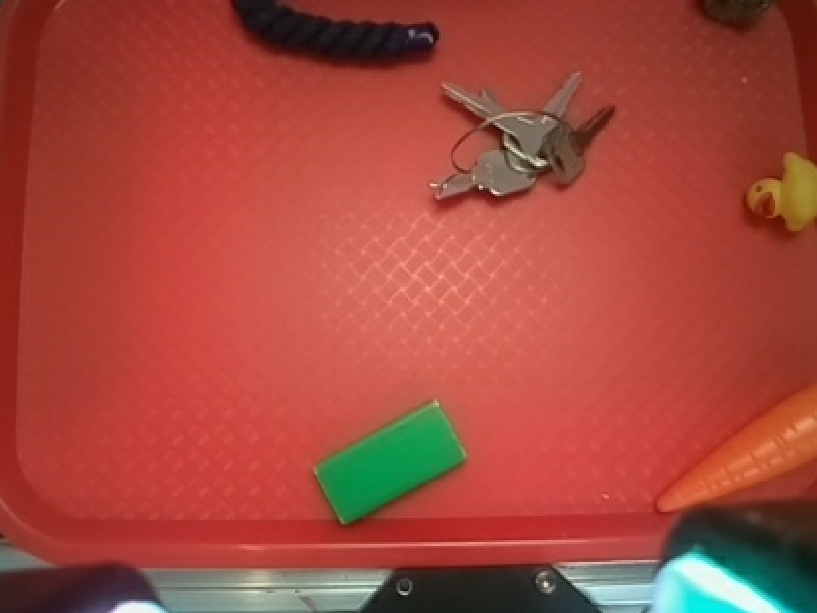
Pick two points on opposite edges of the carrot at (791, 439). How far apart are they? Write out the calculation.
Physical size ≈ 2.8 cm
Edge pixels: (773, 408), (807, 464)
Size in pixels = sqrt((807 - 773)^2 + (464 - 408)^2) = 66 px
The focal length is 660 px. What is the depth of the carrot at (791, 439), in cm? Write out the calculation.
Distance from the camera = focal length * physical size / size in pixels = 660 * 2.8 / 66 = 28.0 cm
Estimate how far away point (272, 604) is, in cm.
29.5
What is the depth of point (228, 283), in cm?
30.1
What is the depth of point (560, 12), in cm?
31.5
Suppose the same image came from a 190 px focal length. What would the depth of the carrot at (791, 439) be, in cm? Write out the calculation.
Distance from the camera = focal length * physical size / size in pixels = 190 * 2.8 / 66 = 8.1 cm
